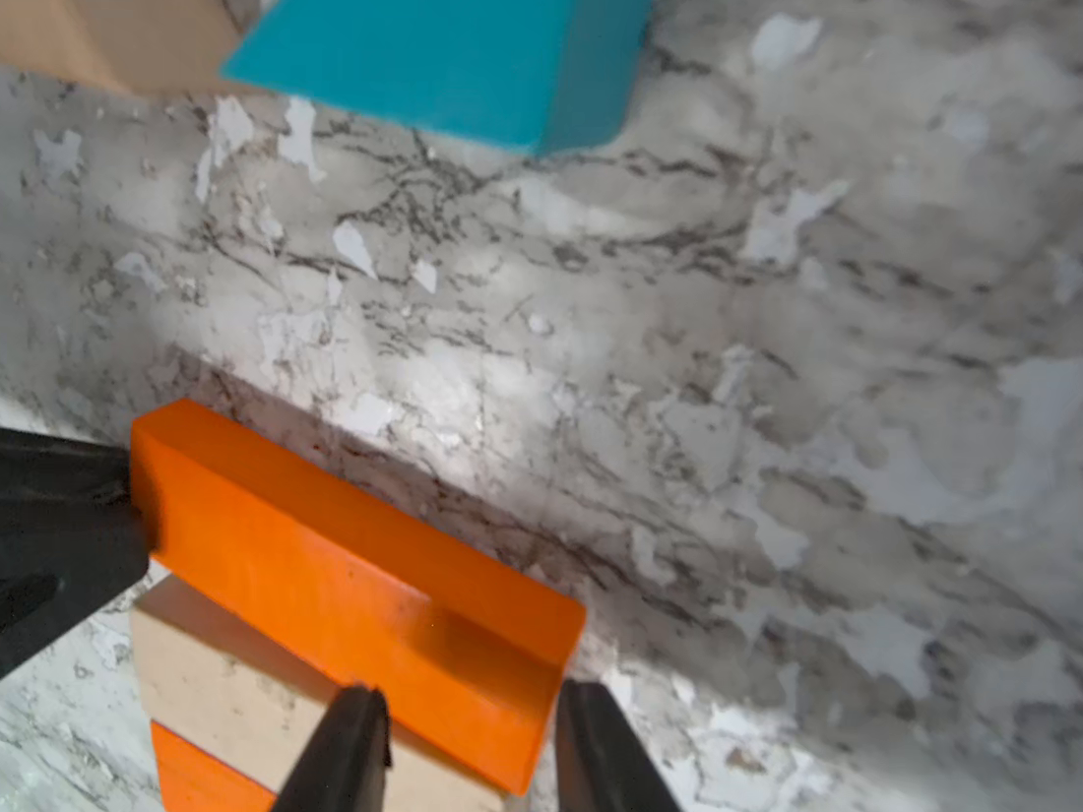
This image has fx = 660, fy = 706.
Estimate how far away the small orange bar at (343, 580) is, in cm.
11.3
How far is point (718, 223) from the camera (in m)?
0.082
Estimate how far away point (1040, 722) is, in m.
0.081
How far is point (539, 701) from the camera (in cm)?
9.5
